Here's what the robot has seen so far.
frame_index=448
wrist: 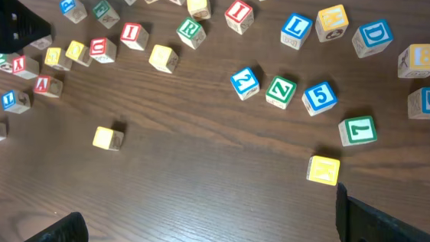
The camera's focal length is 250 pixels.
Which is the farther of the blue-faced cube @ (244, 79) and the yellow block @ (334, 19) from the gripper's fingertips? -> the yellow block
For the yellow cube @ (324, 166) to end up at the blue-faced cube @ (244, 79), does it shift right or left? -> left
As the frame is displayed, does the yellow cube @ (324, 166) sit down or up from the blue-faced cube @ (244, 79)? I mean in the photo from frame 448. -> down
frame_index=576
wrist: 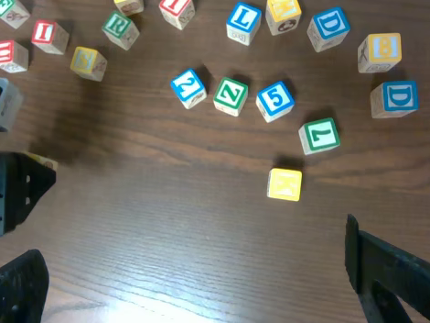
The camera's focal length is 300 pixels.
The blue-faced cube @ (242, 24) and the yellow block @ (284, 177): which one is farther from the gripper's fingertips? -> the blue-faced cube
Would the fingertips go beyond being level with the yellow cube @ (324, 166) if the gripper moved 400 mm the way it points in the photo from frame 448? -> yes
